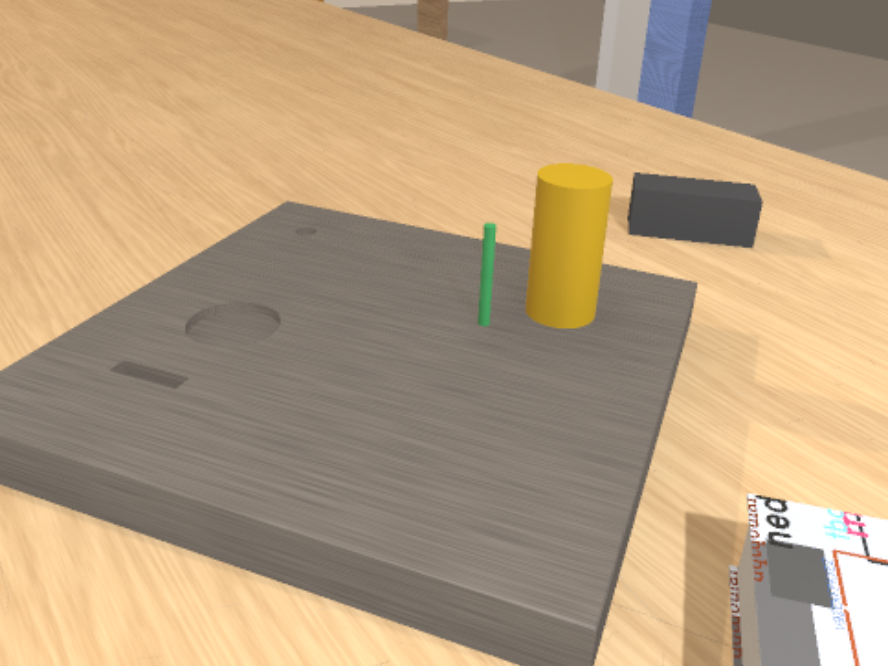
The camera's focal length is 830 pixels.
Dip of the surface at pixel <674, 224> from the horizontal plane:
90°
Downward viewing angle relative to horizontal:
30°
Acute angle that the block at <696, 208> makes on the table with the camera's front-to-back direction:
80°
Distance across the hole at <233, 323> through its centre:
1.3 inches
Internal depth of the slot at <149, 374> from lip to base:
0.2 inches
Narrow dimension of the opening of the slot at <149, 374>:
0.3 inches
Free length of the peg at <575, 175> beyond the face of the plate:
2.1 inches
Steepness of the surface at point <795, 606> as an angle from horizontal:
0°
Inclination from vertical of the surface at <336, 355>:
90°
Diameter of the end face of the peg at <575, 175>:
1.0 inches
